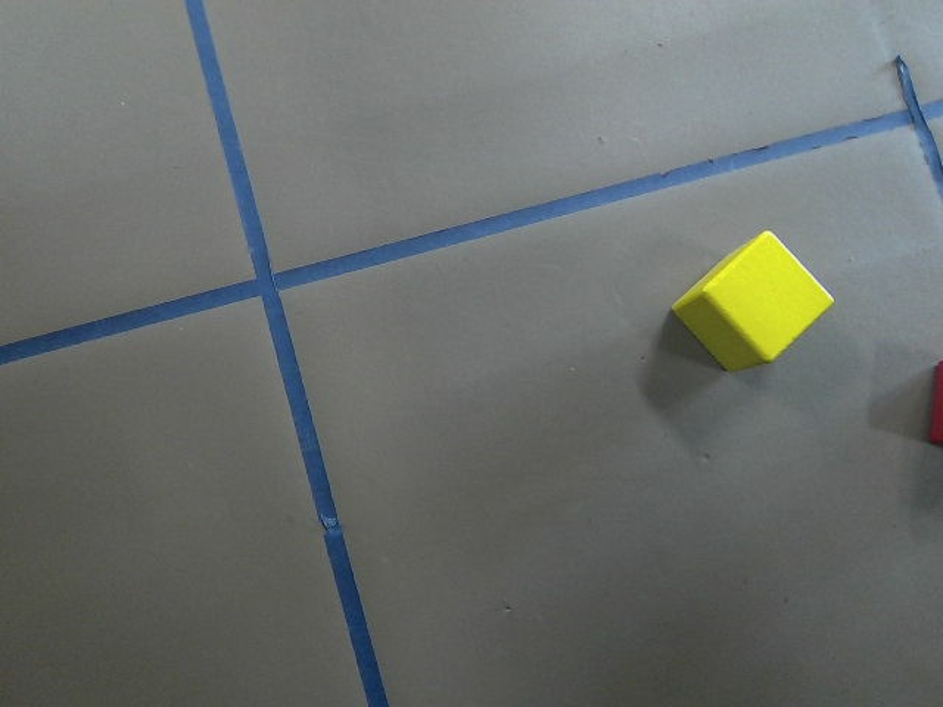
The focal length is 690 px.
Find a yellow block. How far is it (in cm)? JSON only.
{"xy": [758, 298], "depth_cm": 34.2}
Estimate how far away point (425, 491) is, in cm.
36.7
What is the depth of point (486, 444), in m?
0.37
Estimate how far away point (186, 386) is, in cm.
36.6
